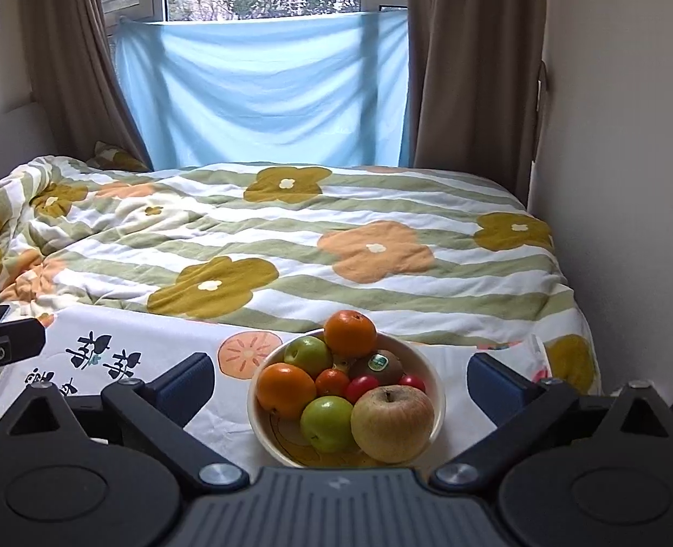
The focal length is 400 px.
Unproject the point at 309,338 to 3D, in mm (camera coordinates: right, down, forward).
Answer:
(-29, 70, 436)

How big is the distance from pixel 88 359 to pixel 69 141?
1632 mm

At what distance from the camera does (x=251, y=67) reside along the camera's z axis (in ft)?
4.905

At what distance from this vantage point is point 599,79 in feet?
2.819

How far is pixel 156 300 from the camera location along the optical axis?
0.863 meters

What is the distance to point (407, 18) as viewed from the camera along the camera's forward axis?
133.5 cm

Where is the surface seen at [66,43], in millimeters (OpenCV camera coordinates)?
(-1209, -1021, 1280)

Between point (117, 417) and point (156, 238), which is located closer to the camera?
point (117, 417)

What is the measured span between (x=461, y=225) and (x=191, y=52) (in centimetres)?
131.0

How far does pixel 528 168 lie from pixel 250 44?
121.6 cm

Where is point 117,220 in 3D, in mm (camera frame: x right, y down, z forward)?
(-699, -167, 1145)

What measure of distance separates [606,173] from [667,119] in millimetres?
295

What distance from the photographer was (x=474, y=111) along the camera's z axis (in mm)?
1372

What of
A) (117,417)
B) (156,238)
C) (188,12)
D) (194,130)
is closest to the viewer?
(117,417)

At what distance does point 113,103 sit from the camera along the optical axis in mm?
1493

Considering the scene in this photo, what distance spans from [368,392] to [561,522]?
0.316 m

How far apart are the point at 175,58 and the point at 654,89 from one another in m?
1.734

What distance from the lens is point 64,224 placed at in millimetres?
1094

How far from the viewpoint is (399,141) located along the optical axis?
1640mm

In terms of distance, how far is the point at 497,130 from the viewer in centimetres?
140.1

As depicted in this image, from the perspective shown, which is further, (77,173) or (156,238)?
(77,173)

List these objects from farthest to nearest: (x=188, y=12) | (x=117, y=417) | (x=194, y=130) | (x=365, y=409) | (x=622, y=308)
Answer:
(x=194, y=130), (x=188, y=12), (x=622, y=308), (x=365, y=409), (x=117, y=417)
